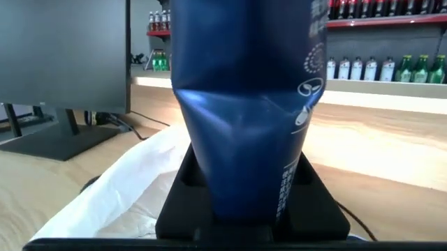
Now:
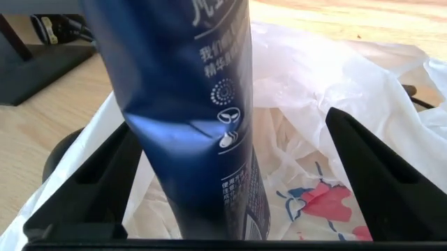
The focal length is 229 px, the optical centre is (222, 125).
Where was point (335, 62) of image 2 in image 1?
hidden
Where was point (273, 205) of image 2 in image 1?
hidden
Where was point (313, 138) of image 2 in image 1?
hidden
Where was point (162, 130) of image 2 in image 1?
moved
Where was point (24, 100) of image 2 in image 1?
[69, 157]
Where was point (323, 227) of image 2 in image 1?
hidden
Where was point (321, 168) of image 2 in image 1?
hidden
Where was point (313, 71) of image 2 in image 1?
hidden
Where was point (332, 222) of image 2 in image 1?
hidden
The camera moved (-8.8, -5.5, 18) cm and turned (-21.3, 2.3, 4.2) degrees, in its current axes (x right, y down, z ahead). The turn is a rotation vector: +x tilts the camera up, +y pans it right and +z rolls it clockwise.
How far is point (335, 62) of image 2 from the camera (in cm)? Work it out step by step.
Same point in image 1: hidden, so can't triangulate
Depth ≈ 18.7 cm
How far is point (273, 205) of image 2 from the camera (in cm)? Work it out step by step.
Same point in image 1: hidden, so can't triangulate
Depth ≈ 18.3 cm
